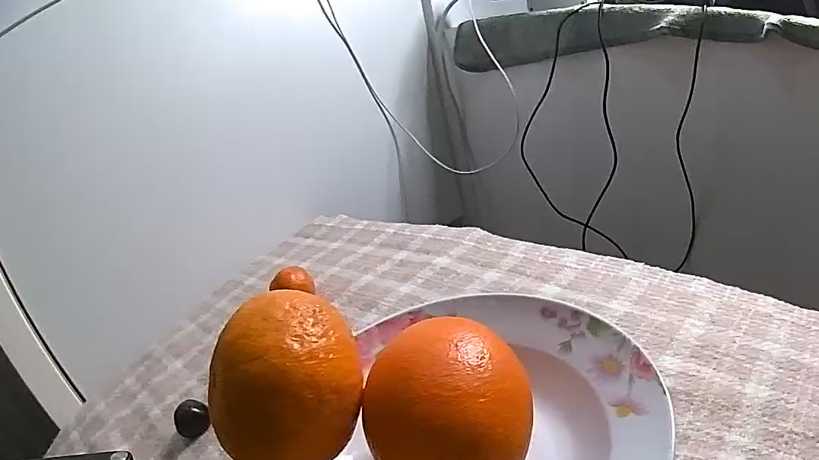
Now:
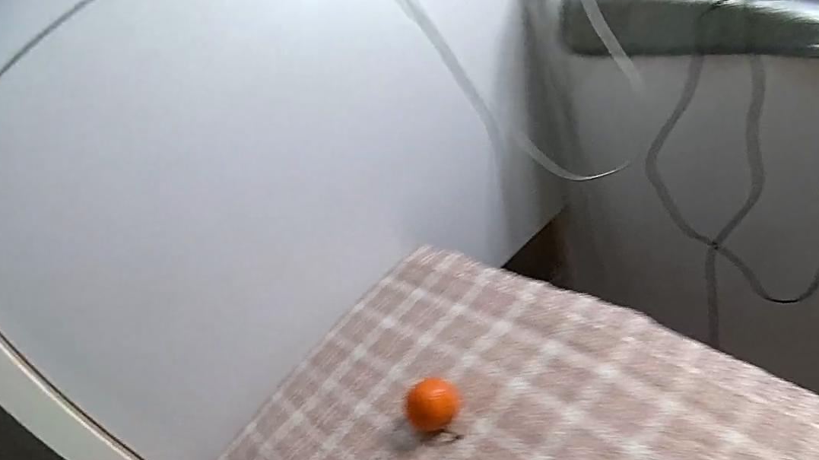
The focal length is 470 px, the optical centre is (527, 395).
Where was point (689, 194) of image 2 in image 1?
[561, 180]
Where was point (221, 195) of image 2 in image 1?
[168, 144]
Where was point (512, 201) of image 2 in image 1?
[409, 200]
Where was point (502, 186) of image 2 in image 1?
[400, 185]
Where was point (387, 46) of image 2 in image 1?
[312, 52]
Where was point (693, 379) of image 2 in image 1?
[519, 259]
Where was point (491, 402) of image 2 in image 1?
[345, 291]
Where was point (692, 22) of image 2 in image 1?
[557, 27]
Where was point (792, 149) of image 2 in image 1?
[642, 121]
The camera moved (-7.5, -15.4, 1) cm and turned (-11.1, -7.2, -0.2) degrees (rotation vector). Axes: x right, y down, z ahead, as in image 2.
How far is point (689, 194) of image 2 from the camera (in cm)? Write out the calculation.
In image 1: (561, 180)
Lens distortion: too large to triangulate
Depth by eye ≈ 49.0 cm
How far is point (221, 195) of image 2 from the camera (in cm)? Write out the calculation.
In image 1: (168, 144)
Lens distortion: too large to triangulate
Depth by eye ≈ 29.6 cm
